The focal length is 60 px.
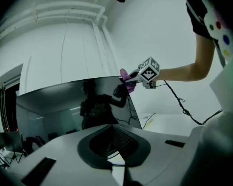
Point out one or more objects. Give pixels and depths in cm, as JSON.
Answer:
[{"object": "cloth", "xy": [126, 77], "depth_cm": 35.3}, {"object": "screen", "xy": [66, 108], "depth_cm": 19.1}]

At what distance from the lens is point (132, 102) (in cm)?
34.3

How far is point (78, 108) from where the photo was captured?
21.4cm

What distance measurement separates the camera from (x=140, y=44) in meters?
0.694

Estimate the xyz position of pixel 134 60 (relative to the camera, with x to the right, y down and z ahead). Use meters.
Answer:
(0.269, -0.482, 0.801)

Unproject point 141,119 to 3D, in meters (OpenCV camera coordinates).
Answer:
(0.300, 0.321, 0.664)

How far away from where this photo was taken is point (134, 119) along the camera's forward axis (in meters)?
0.309

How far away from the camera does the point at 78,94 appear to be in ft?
0.756

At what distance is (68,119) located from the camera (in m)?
0.183

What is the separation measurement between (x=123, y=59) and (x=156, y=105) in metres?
0.853

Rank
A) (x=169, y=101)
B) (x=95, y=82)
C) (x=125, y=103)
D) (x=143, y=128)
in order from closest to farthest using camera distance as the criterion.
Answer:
1. (x=95, y=82)
2. (x=125, y=103)
3. (x=143, y=128)
4. (x=169, y=101)

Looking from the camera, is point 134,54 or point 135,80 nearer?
point 135,80

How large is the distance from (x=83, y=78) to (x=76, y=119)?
1.796 ft

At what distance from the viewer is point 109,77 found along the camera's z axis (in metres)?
0.334

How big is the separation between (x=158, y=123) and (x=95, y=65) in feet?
3.225

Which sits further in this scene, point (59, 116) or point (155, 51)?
point (155, 51)

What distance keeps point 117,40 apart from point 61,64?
1055 mm

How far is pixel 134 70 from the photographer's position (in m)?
0.347
